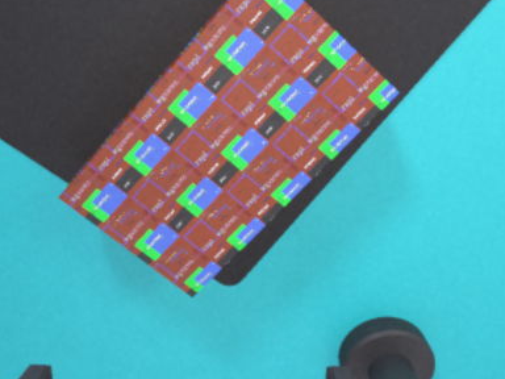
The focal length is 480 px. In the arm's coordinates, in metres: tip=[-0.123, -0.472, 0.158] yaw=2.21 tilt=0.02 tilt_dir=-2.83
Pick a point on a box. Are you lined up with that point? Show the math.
Box: pixel (229, 133)
Going straight down, the gripper lands at: (209, 140)
Gap right in the image ≈ 0.014 m
Gap up in the image ≈ 0.006 m
Image right, in the arm's axes = (cos(yaw), sin(yaw)) = (cos(2.21), sin(2.21)) = (-0.597, 0.803)
Image up, in the arm's axes = (-sin(yaw), cos(yaw)) = (-0.803, -0.597)
Move = gap right × image right + gap up × image up = 0.014 × (-0.597, 0.803) + 0.006 × (-0.803, -0.597) = (-0.013, 0.008) m
New position = tip + move = (-0.123, -0.472) + (-0.013, 0.008) = (-0.136, -0.464) m
Length of the move = √((-0.013)² + 0.008²) = 0.015 m
Lined up (within 0.02 m)? 0.015 < 0.02, so yes
